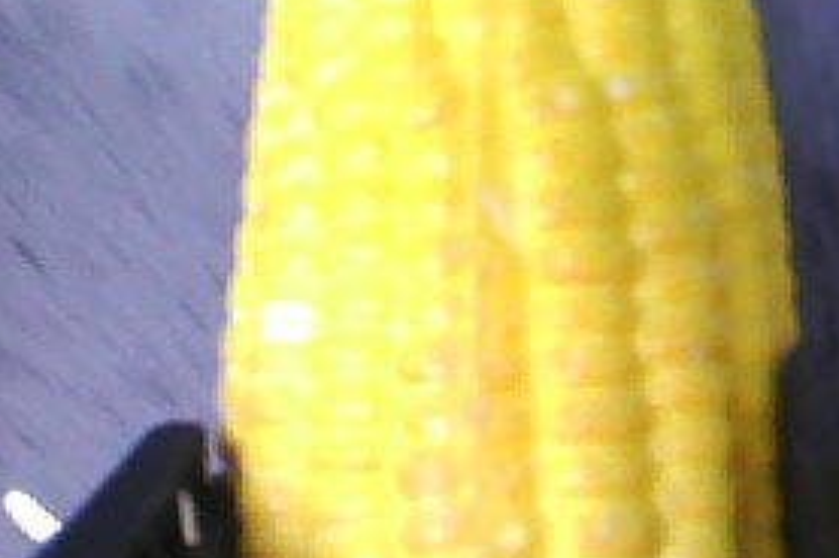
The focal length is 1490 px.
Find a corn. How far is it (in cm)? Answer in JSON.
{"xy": [513, 329], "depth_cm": 10.0}
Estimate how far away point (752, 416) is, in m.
0.105
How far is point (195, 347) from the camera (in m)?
0.197
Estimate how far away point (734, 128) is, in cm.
11.4
